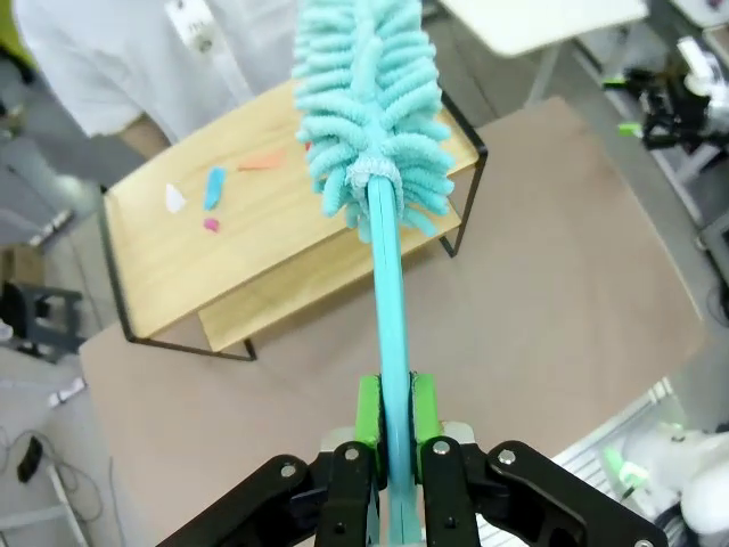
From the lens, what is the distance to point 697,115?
440 millimetres

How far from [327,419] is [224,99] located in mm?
557

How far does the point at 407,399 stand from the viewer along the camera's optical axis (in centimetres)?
13.1

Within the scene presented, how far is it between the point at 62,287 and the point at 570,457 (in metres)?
2.396

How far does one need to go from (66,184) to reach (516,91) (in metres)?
2.550

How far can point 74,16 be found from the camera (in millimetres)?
349

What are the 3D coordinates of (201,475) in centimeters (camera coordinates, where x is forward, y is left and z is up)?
(66.9, 31.7, -36.3)

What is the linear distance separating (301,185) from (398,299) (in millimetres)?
295

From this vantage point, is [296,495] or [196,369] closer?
[296,495]

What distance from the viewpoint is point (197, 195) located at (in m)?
0.413

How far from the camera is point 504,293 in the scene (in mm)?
694

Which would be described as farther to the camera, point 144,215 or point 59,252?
point 59,252

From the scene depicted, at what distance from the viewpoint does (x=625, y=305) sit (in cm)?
66.2

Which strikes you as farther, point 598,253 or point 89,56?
point 598,253

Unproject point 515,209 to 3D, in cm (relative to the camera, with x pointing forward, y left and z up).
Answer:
(72.7, -26.7, 13.2)

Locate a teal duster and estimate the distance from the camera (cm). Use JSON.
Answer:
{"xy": [370, 104], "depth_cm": 14.6}

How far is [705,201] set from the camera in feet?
4.903

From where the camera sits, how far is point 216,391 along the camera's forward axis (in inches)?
27.74

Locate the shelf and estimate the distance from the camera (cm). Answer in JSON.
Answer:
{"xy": [256, 245], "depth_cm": 39.1}
